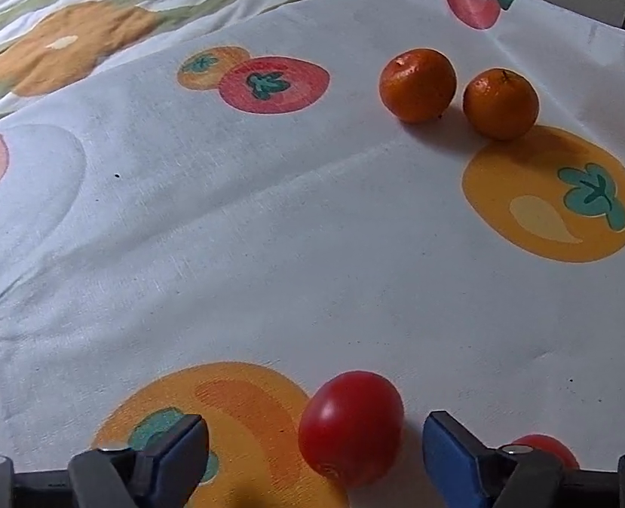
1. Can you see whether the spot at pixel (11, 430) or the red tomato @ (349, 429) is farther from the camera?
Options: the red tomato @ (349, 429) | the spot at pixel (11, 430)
the spot at pixel (11, 430)
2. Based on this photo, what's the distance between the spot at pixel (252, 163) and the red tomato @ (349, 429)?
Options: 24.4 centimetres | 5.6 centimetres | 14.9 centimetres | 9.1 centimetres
14.9 centimetres
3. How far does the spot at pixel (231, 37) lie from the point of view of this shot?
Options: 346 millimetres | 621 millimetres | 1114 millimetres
346 millimetres
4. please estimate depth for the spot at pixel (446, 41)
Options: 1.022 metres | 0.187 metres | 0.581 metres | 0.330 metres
0.330 metres
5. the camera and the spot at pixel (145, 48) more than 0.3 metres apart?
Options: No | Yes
Yes
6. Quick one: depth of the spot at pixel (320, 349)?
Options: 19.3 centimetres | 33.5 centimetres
19.3 centimetres
